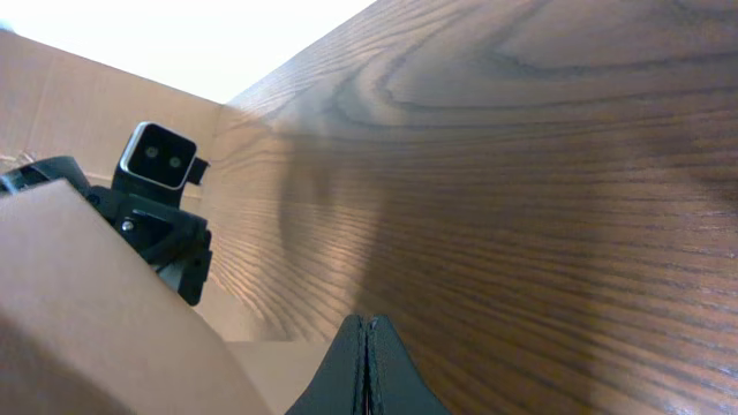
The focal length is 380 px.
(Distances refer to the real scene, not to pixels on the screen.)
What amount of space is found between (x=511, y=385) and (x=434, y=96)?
0.19 m

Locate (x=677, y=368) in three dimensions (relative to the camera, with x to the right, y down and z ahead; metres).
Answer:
(0.115, 0.060, 0.136)

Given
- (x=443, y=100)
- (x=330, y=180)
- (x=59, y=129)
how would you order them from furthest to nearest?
1. (x=59, y=129)
2. (x=330, y=180)
3. (x=443, y=100)

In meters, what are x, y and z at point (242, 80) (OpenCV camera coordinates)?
(-0.221, -0.227, 0.672)

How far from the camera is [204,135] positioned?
31.41 inches

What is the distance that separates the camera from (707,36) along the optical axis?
5.81 inches

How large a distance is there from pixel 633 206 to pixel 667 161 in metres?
0.02

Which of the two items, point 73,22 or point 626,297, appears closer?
point 626,297

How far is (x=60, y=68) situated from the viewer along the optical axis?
0.67 meters

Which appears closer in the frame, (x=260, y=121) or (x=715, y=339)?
(x=715, y=339)

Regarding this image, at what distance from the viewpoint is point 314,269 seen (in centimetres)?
36.3

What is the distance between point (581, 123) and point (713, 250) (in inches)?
2.99

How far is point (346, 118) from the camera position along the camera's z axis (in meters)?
0.37

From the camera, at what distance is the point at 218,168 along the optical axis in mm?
741

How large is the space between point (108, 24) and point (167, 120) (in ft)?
0.69

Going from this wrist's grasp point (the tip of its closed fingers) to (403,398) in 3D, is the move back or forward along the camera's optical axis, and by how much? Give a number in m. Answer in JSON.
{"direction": "back", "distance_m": 0.039}

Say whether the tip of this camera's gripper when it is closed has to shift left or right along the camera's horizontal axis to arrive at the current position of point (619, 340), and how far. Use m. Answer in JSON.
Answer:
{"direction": "right", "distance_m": 0.105}

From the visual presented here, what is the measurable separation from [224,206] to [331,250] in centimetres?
38.0

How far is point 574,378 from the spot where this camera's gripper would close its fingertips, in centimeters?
12.2

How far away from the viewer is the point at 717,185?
5.39 inches

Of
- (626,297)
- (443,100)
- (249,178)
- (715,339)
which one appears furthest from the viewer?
(249,178)

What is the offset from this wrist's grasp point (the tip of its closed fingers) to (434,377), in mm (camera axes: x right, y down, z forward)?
(41, 68, 129)

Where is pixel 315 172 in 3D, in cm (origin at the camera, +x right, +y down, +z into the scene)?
(-5.3, -3.6, 39.9)

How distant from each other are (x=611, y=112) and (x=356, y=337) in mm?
164

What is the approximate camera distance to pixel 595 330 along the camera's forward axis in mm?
160

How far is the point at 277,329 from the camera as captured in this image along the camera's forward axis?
1.319 ft

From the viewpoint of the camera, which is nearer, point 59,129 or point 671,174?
point 671,174
